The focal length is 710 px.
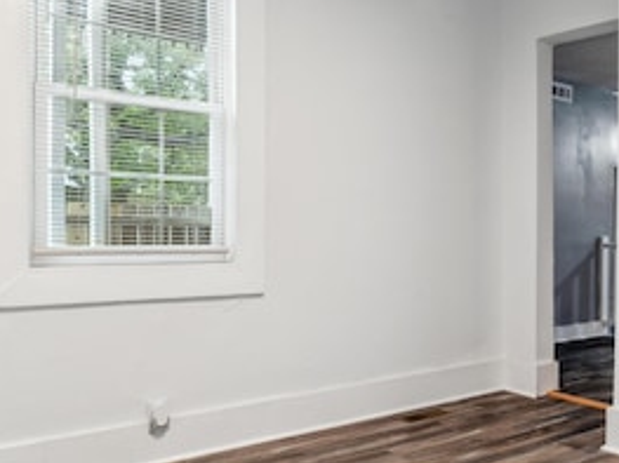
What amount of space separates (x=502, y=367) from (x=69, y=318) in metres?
2.52

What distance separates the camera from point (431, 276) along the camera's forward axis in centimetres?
407

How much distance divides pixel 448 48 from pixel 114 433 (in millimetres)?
2665

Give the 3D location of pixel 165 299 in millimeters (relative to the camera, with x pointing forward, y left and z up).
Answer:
(3267, 580, -290)

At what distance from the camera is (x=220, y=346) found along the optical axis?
3401 millimetres

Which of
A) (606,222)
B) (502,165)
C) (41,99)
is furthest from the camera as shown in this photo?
(606,222)

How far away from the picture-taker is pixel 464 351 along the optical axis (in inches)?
165

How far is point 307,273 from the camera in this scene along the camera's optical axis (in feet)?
11.9

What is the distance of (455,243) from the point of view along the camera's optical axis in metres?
4.16

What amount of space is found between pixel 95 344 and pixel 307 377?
1016mm

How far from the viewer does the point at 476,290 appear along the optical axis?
13.9 ft

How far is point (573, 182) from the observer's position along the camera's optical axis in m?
6.30

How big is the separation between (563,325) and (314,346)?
11.4 ft

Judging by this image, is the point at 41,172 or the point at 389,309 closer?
the point at 41,172

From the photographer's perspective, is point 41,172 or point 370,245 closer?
point 41,172

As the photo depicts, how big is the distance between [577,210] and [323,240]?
3.59 m

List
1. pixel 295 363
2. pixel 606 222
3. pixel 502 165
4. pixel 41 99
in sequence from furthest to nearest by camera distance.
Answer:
pixel 606 222
pixel 502 165
pixel 295 363
pixel 41 99

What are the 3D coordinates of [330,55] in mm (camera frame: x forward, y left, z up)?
(3690, -129, 909)

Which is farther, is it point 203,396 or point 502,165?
point 502,165

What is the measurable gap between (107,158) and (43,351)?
0.80 m

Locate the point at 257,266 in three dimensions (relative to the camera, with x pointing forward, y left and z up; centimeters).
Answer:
(347, 21, -16)

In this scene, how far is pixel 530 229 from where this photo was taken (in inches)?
162

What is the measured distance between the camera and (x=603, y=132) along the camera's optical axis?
6.56 m
